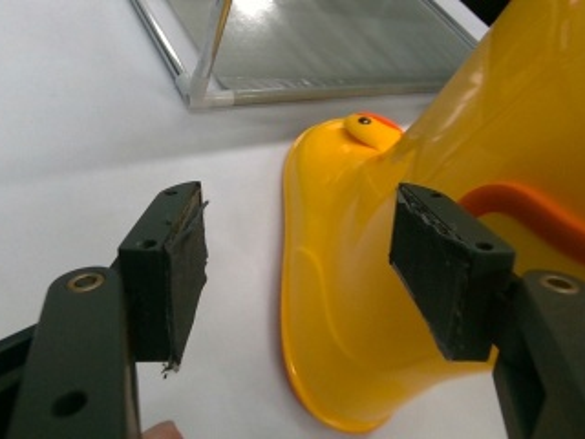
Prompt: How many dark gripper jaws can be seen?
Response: Two

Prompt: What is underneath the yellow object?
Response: A white surface

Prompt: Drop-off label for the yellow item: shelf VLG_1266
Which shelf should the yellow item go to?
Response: Shelf VLG_1266

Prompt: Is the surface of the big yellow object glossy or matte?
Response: Glossy

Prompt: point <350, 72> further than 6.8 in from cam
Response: yes

